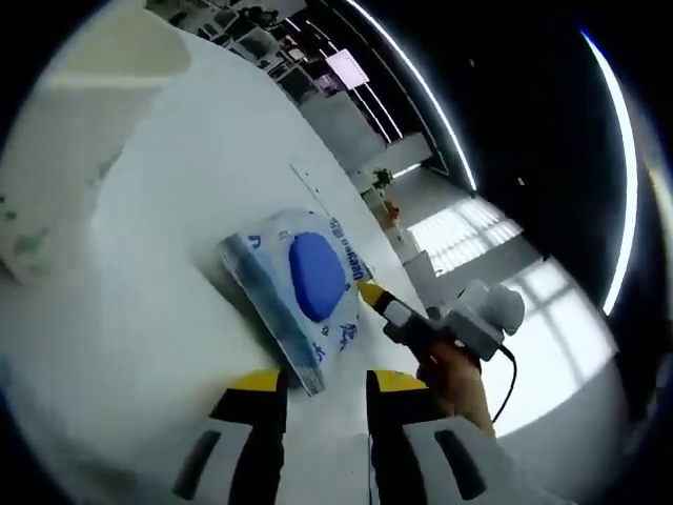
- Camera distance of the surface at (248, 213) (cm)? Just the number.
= 21.8
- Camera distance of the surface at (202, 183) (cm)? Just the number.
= 17.1
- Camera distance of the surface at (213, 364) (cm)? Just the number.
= 11.5
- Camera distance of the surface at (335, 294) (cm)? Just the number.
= 26.2
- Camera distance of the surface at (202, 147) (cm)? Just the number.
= 18.7
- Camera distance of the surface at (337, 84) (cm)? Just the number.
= 227.9
